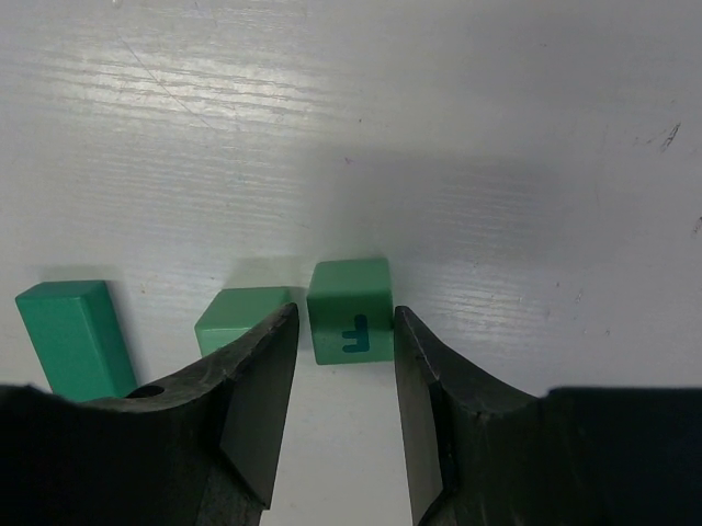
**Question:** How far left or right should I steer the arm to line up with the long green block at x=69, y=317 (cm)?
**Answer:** Seen from the wrist camera, the long green block at x=69, y=317 is offset from the fingertips by 11.1 centimetres to the left.

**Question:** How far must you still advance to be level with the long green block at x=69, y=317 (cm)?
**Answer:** The forward offset of the long green block at x=69, y=317 from the gripper's fingertips along the approach axis is 1.0 centimetres.

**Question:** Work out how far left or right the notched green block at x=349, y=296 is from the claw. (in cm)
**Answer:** Centering the tool tip on the notched green block at x=349, y=296 calls for a sideways translation of 0.2 centimetres to the right.

